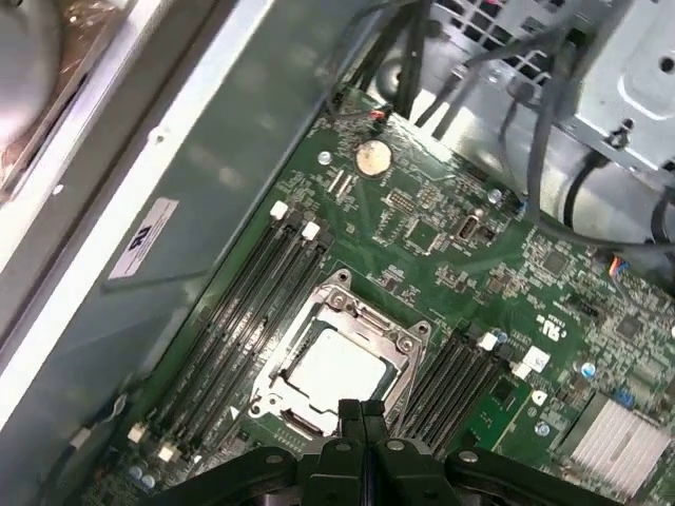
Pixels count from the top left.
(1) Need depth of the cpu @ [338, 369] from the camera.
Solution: Roughly 0.237 metres.
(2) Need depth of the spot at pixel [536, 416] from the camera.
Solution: Roughly 0.246 metres.
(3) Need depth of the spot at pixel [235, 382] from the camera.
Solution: Roughly 0.243 metres.
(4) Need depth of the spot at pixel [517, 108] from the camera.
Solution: Roughly 0.255 metres.
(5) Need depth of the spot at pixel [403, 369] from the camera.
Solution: Roughly 0.241 metres.
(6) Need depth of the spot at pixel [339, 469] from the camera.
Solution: Roughly 0.098 metres.
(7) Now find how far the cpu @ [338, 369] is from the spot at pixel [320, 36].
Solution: Roughly 0.168 metres.
